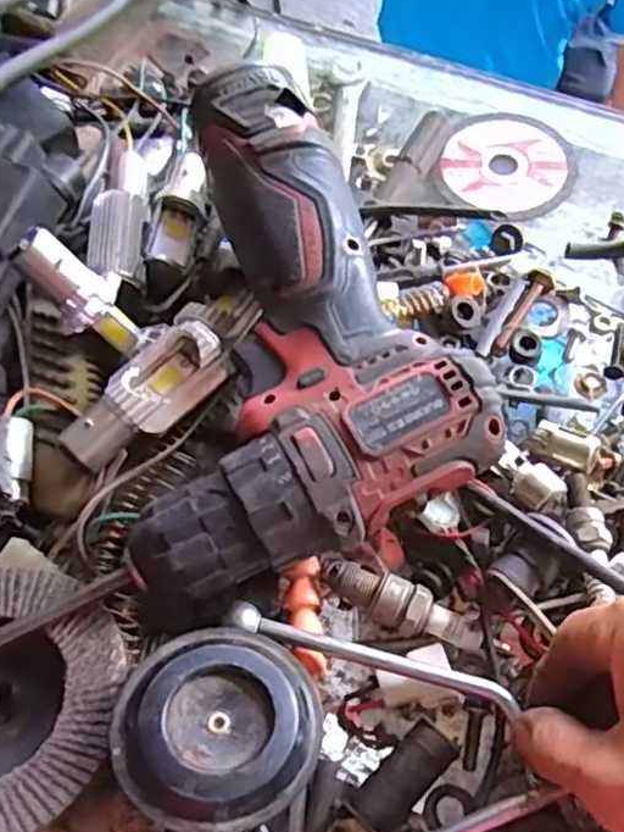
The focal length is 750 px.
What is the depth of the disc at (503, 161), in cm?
40.2
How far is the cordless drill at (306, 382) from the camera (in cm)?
30.6
